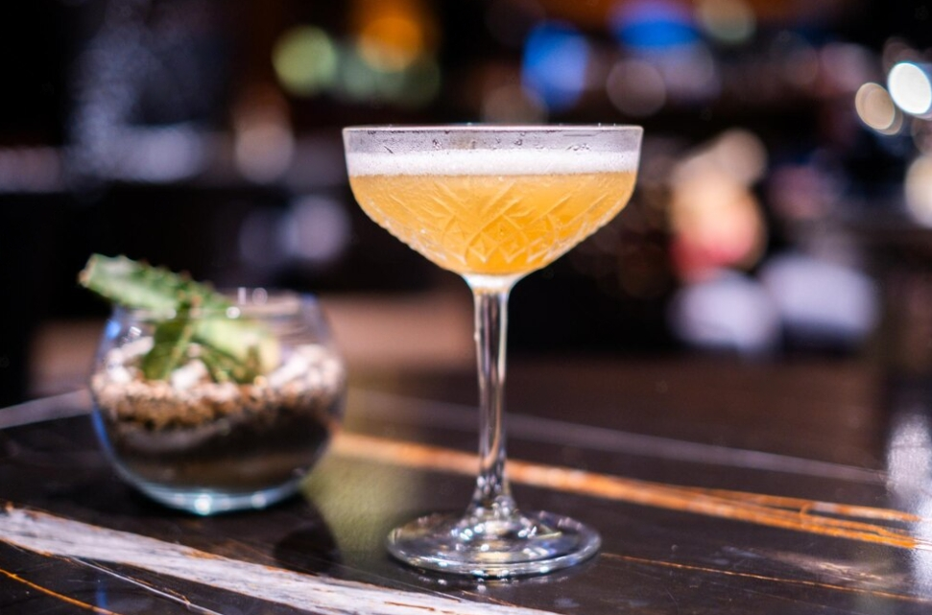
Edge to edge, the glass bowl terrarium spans 93 mm.
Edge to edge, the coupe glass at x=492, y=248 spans 89 mm.
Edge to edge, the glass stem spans 9 mm.
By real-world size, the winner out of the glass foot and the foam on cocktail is the foam on cocktail.
